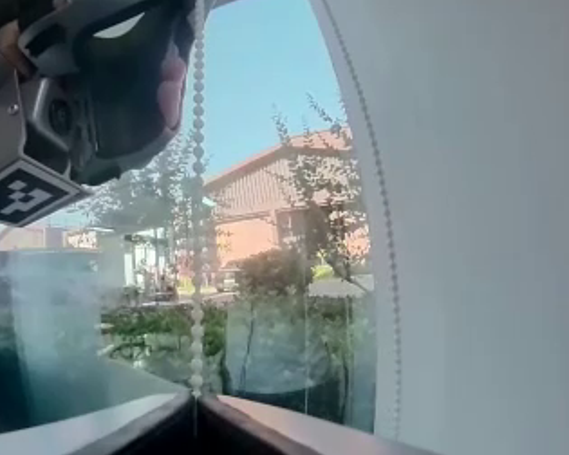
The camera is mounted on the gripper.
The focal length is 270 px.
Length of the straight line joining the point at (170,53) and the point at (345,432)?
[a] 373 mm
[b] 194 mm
b

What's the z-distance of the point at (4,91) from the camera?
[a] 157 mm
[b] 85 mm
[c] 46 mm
b

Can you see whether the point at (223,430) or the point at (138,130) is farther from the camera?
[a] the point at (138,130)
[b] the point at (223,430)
a

